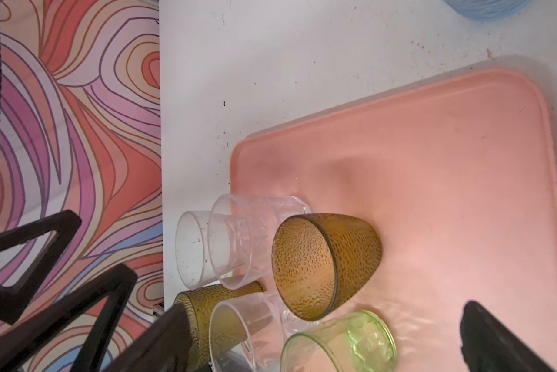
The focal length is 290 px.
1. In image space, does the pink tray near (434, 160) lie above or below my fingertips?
In the photo, the pink tray near (434, 160) is above the fingertips.
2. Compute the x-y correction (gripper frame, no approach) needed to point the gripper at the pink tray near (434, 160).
It's 9.5 centimeters right and 2.5 centimeters down in the gripper's frame.
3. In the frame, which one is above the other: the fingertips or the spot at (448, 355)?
In the frame, the fingertips are above the spot at (448, 355).
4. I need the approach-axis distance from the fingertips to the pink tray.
14.5 centimeters or so.
